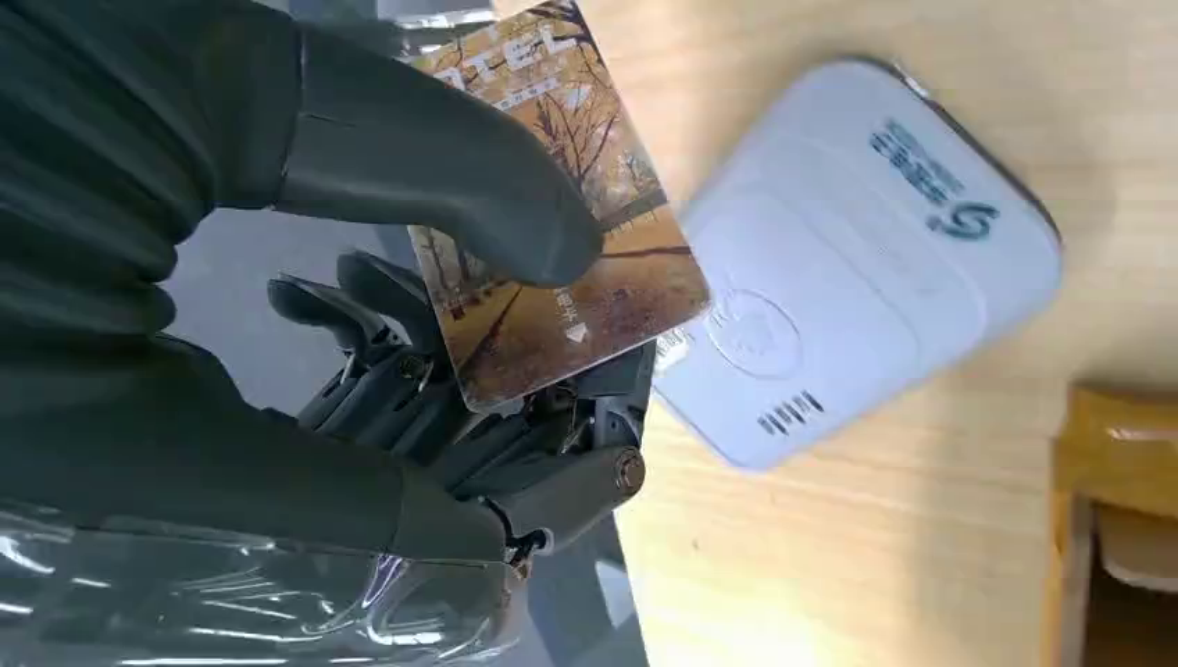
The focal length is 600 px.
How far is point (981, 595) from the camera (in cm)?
23.7
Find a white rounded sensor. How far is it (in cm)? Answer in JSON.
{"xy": [861, 250], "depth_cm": 17.2}
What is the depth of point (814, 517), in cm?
26.1
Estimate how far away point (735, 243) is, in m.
0.19
